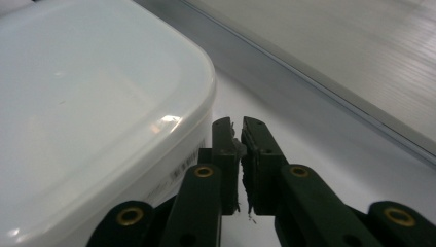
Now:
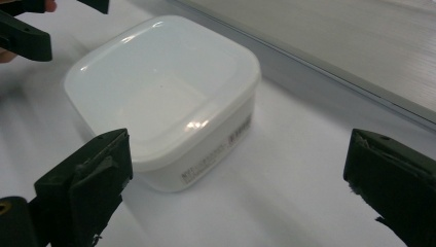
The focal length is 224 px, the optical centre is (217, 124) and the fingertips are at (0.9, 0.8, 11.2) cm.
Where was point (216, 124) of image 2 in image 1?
[142, 169]
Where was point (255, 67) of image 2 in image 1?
[209, 73]
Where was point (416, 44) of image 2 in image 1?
[412, 49]
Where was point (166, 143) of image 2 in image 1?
[48, 210]
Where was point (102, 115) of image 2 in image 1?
out of view
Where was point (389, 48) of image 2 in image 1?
[381, 52]
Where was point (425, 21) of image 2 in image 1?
[422, 20]
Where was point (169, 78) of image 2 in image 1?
[79, 87]
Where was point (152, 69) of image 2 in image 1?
[55, 72]
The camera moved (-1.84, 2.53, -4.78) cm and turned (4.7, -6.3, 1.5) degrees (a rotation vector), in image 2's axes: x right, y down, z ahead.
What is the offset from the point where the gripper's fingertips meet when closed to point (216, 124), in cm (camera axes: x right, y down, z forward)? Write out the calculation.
Match in image 1: (142, 169)
Lens distortion: small
Without the rotation = (142, 169) rotated by (-4.7, 6.3, -1.5) degrees = (169, 188)
Disparity in y = 188 - 124 = 64 px
Pixels from centre = 188 - 124 = 64 px
Depth = (focal length · move down - pixels from centre · move ahead) / disparity = (224 · 2.53 - 64 · (-4.78)) / 64 = (566.72 - (-305.92)) / 64 = 872.64 / 64 = 13.6 cm
Right of the camera = (x - centre x) · depth / focal length = (216 - 217) · 13.6 / 224 = -0.1 cm
Down from the camera = (y - centre y) · depth / focal length = (124 - 124) · 13.6 / 224 = 0.0 cm
From the fingertips = (right, down, depth) - fingertips = (-0.1, 0.0, 13.6) - (0.9, 0.8, 11.2) = (-1.0, -0.8, 2.4) cm
Is that point where the fingertips would close? no
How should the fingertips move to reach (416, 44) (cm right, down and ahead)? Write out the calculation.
Match in image 1: (412, 49)
Lens distortion: small
Without the rotation = (412, 49) rotated by (-4.7, 6.3, -1.5) degrees = (452, 56)
Disparity in x = 452 - 416 = 36 px
Pixels from centre = 452 - 217 = 235 px
Depth = (focal length · move right - pixels from centre · move ahead) / disparity = (224 · (-1.84) - 235 · (-4.78)) / 36 = (-412.16 - (-1123.3)) / 36 = 711.14 / 36 = 19.8 cm
Right of the camera ≈ 17.9 cm
Down from the camera ≈ -7.0 cm
From the fingertips = (right, down, depth) - fingertips = (17.9, -7.0, 19.8) - (0.9, 0.8, 11.2) = (17.0, -7.8, 8.6) cm
Is that point where the fingertips would close? no
